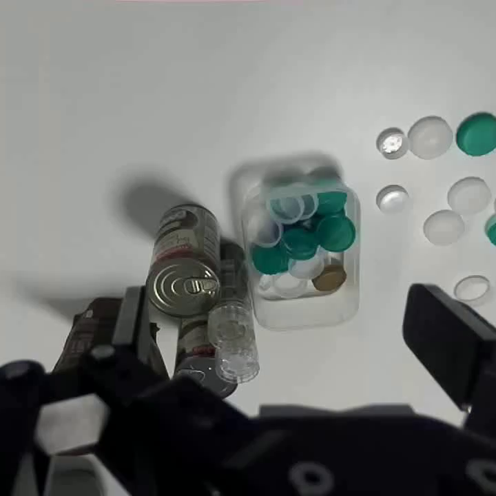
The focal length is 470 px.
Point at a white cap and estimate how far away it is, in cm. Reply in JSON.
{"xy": [470, 195], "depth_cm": 50.2}
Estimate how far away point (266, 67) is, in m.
0.45
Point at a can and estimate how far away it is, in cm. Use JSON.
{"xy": [184, 262], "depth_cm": 44.4}
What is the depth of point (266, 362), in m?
0.66
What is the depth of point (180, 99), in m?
0.47
